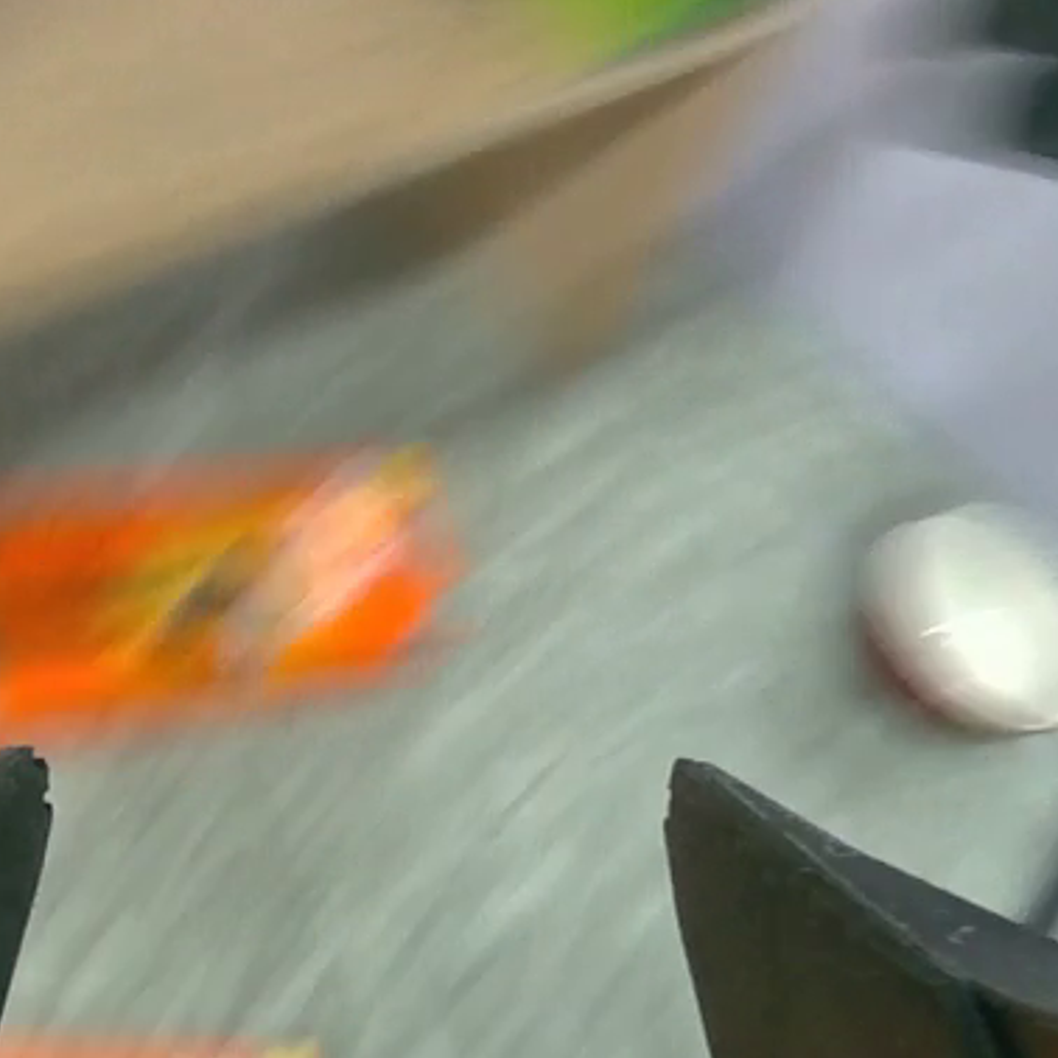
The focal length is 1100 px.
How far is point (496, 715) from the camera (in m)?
0.487
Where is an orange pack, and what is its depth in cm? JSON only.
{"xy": [225, 586], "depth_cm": 45.4}
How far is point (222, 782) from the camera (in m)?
0.440
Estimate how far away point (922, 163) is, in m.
0.610
